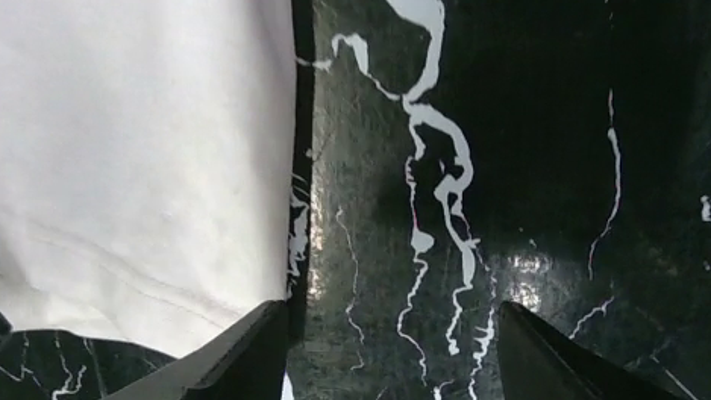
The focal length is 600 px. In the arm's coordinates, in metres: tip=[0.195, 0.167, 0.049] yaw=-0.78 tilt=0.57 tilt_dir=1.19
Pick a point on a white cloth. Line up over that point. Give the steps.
White cloth: pixel (102, 58)
Spot straight below the gripper: (420, 260)
Gap right in the picture ≈ -0.089 m
Gap up in the picture ≈ 0.061 m
Picture right, in the arm's axes = (cos(yaw), sin(yaw)) = (cos(-0.78), sin(-0.78)) = (0.711, -0.703)
Picture up, in the arm's axes = (-sin(yaw), cos(yaw)) = (0.703, 0.711)
Move = gap right × picture right + gap up × picture up = -0.089 × (0.711, -0.703) + 0.061 × (0.703, 0.711) = (-0.020, 0.106) m
Target = tip + move = (0.195, 0.167) + (-0.020, 0.106) = (0.175, 0.273) m
Distance to move = √((-0.020)² + 0.106²) = 0.108 m
Lined up before the move (within 0.02 m)? 0.108 ≥ 0.02, so no
